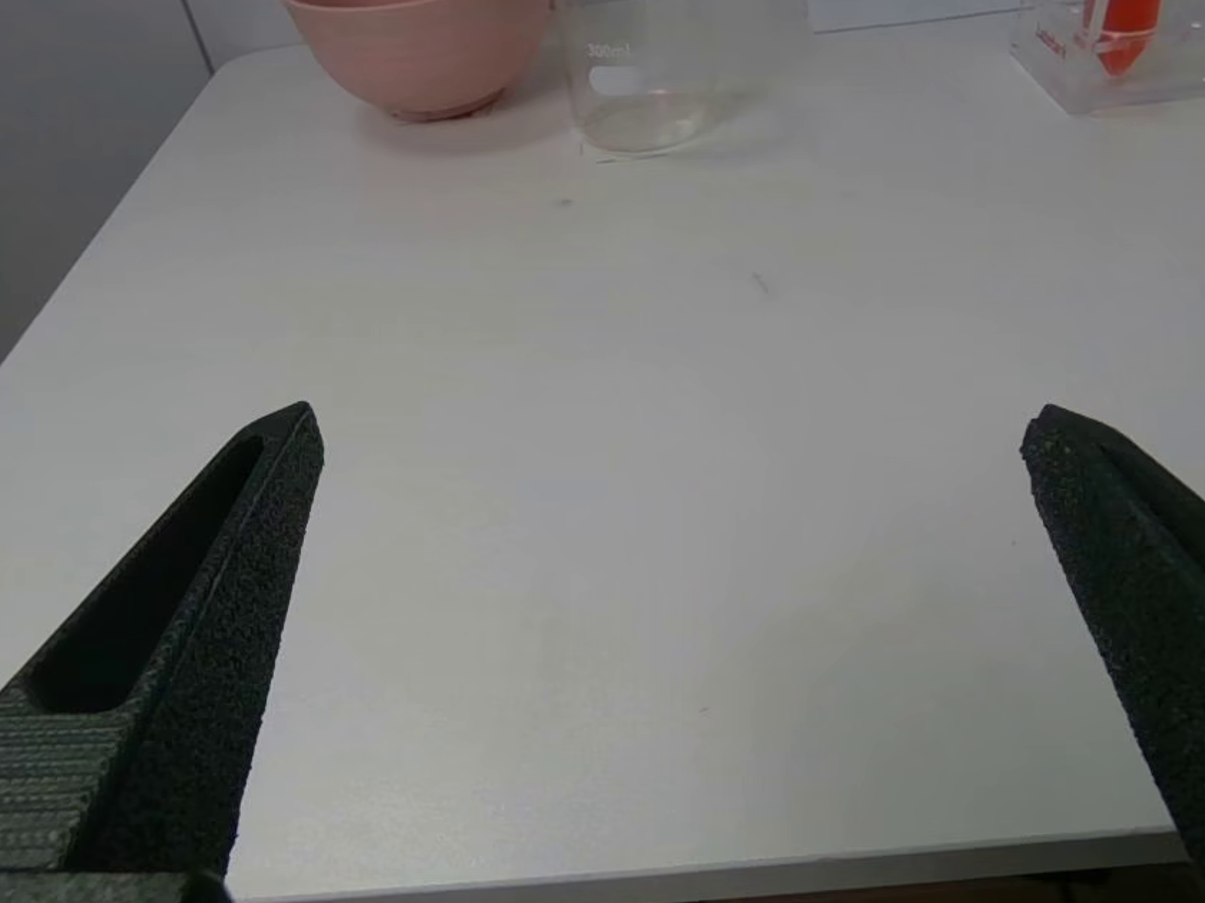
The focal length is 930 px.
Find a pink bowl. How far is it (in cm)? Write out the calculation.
Position in the image: (419, 19)
Edges: (303, 35), (542, 35)
Size in the image = 542 - 303 = 239 px
Physical size ≈ 12.4 cm
Distance = focal length × physical size / size in the image = 930 × 12.4 / 239 = 48.3 cm
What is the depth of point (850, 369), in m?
0.321
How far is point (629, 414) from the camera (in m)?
0.320
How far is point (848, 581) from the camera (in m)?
0.261
